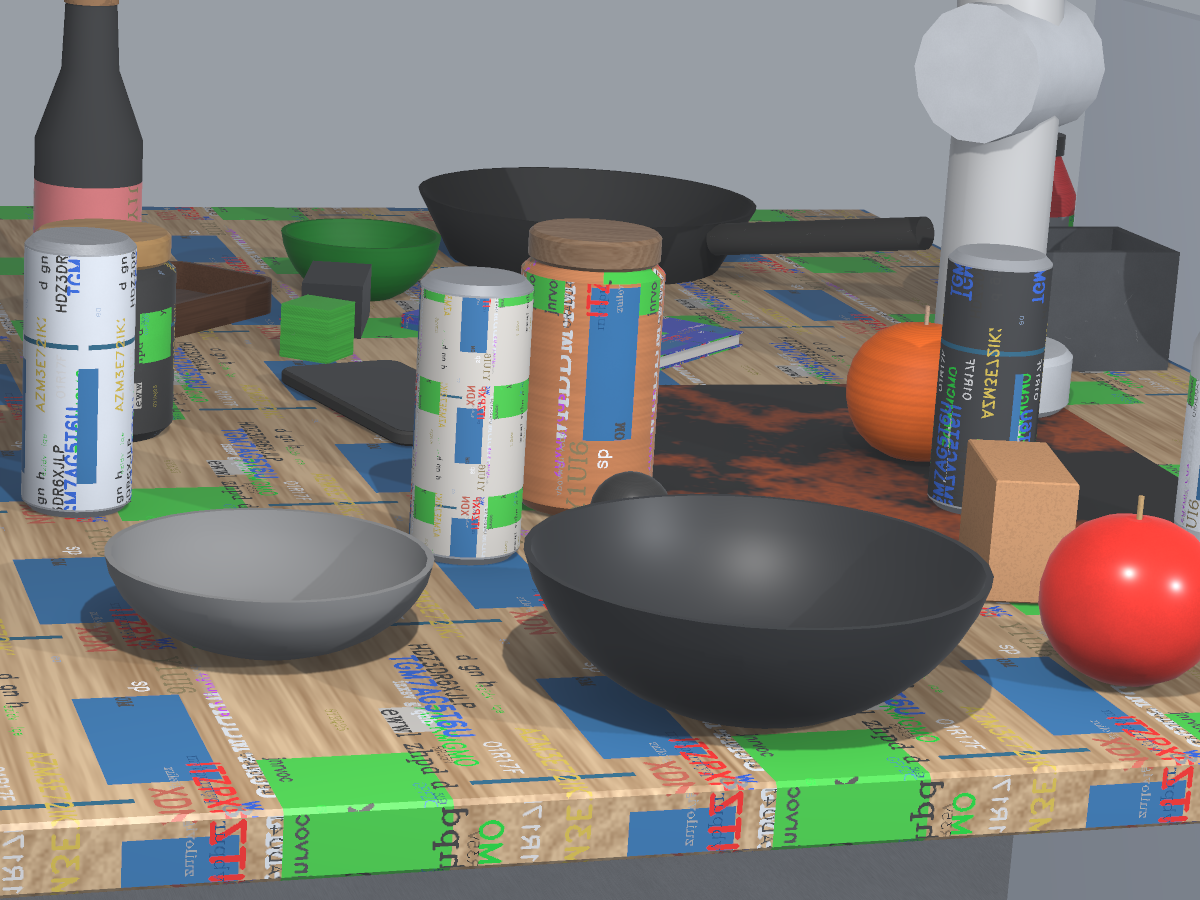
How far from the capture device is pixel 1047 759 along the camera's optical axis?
124.3 centimetres

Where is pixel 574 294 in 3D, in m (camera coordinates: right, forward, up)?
(-0.012, 1.508, 0.076)

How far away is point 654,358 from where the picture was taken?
1536 millimetres

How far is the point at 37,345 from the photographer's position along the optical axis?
1.474 metres

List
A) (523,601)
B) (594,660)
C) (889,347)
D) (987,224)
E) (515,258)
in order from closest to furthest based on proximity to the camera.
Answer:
(594,660), (523,601), (889,347), (987,224), (515,258)

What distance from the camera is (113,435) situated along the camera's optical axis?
1488 millimetres

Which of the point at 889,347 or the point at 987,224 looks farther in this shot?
the point at 987,224

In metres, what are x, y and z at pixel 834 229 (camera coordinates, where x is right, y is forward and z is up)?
(0.155, 2.050, 0.146)

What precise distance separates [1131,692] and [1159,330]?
2.157ft

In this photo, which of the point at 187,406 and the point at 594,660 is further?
the point at 187,406

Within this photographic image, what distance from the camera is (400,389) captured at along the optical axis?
174.7 centimetres

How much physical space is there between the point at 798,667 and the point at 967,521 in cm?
31.4

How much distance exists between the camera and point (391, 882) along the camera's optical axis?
11.183 ft

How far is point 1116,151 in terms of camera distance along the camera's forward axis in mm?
2471

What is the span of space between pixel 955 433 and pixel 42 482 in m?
0.459

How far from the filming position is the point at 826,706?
1229 mm

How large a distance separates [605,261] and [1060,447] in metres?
0.360

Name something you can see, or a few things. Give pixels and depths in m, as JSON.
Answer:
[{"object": "box", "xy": [1016, 512], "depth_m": 1.433}, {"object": "block", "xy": [317, 329], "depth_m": 1.837}]
